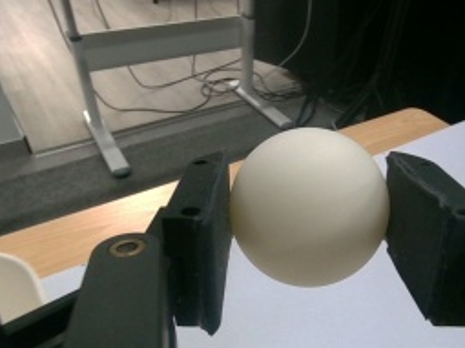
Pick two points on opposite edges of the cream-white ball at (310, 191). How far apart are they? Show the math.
Actual span ≈ 4.4 cm
Opposite edges: (310, 128), (310, 286)
Apparent span = 286 − 128 = 158 px
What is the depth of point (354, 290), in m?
0.37
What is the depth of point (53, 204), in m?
1.43
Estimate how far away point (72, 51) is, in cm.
155.1
